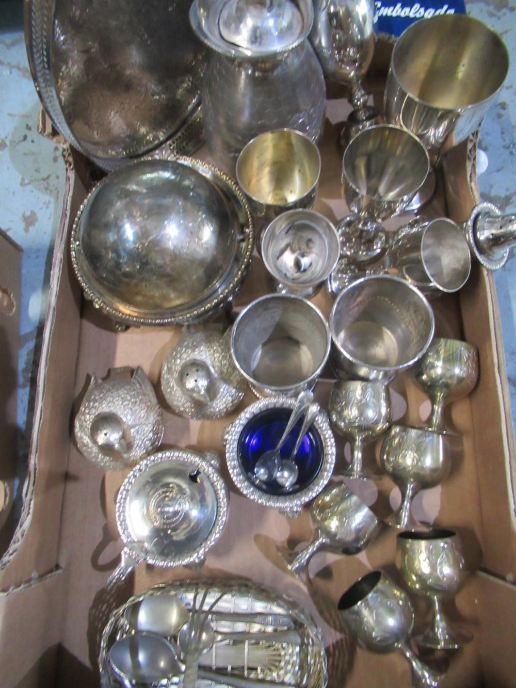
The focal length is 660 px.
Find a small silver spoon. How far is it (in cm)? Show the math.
Location: (274, 454)
Endpoints: (259, 479), (309, 390)
Span in pixels = √((309 − 259)² + (479 − 390)²) = 102 px
Actual span ≈ 7.2 cm
Depth = focal length × actual span ÷ span in pixels = 660 × 7.2 ÷ 102 = 46.6 cm
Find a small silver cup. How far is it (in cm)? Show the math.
Location: (278, 173)
Endpoints: (258, 247), (296, 131)
Span in pixels = √((296 − 258)² + (247 − 131)²) = 122 px
Actual span ≈ 9.5 cm
Depth = focal length × actual span ÷ span in pixels = 660 × 9.5 ÷ 122 = 51.4 cm
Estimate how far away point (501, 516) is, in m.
0.461
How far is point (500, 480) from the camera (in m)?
0.464
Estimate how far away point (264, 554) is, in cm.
48.7
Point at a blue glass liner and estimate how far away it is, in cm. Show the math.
Location: (269, 439)
Endpoints: (243, 427), (318, 473)
Span in pixels = √((318 − 243)² + (473 − 427)²) = 88 px
Actual span ≈ 6.3 cm
Depth = focal length × actual span ÷ span in pixels = 660 × 6.3 ÷ 88 = 47.2 cm
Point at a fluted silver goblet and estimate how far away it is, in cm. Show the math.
Location: (377, 186)
Endpoints: (354, 260), (398, 127)
Span in pixels = √((398 − 354)² + (260 − 127)²) = 140 px
Actual span ≈ 11.0 cm
Depth = focal length × actual span ÷ span in pixels = 660 × 11.0 ÷ 140 = 51.9 cm
